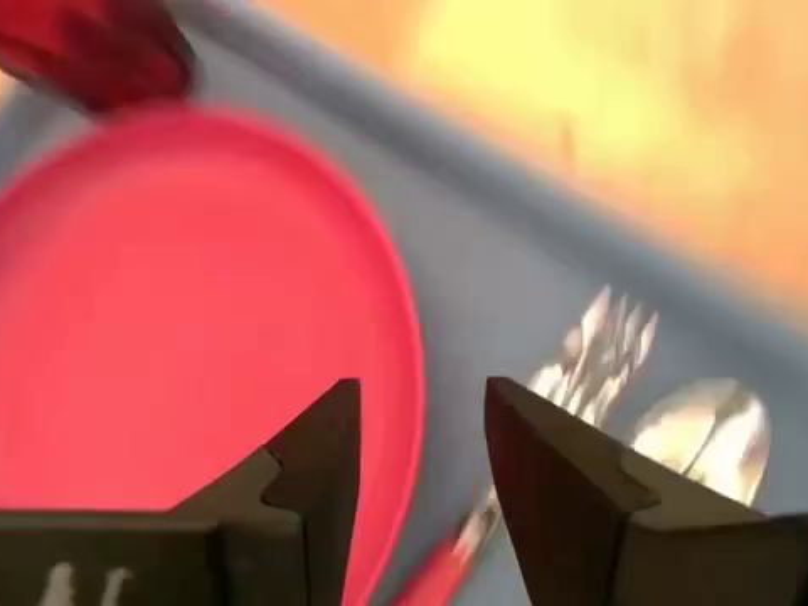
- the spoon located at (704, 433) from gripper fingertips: 11.3 centimeters
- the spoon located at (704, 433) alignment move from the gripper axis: 9.4 centimeters right, 4.0 centimeters down
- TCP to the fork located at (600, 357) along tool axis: 6.9 centimeters
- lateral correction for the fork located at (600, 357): Right
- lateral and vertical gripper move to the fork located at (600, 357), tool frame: 6.8 centimeters right, 2.4 centimeters down
